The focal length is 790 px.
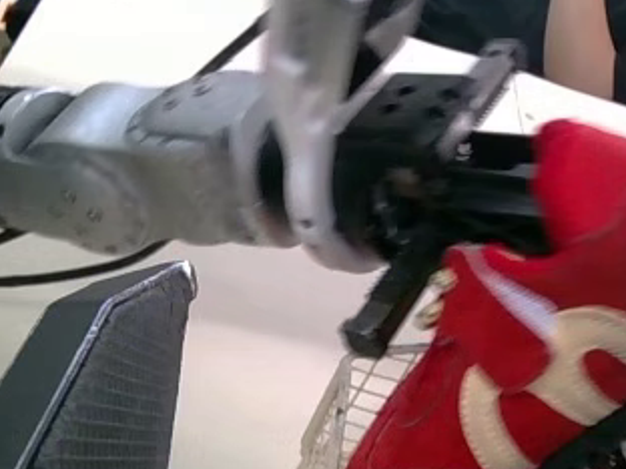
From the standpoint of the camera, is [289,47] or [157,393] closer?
[157,393]

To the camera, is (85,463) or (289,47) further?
(289,47)

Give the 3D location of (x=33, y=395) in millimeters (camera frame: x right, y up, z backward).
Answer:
(-24, -14, -70)

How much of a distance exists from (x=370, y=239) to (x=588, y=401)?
0.09 metres

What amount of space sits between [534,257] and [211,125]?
0.396ft

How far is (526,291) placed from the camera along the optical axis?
0.18 metres

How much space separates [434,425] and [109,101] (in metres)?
0.18

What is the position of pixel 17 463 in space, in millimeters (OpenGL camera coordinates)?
(-23, -18, -64)

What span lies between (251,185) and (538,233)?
0.337ft

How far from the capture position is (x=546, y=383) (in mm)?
182

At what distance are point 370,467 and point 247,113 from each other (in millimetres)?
120

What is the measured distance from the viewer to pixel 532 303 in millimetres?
182

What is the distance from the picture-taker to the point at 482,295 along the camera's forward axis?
190 mm

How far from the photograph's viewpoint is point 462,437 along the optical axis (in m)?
0.20

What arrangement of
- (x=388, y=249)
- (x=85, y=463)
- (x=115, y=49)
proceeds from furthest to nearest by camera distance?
(x=115, y=49) > (x=388, y=249) > (x=85, y=463)

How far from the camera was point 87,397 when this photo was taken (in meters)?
0.07

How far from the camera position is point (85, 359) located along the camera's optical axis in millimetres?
75

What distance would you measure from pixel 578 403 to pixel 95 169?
0.19m

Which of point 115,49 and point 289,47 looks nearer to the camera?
point 289,47

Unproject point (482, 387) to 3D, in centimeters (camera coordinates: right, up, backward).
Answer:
(4.3, -3.9, -19.3)

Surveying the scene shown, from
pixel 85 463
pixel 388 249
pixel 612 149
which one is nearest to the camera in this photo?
pixel 85 463

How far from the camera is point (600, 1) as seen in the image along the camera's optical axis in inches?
34.92

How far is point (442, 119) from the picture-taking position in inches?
8.92
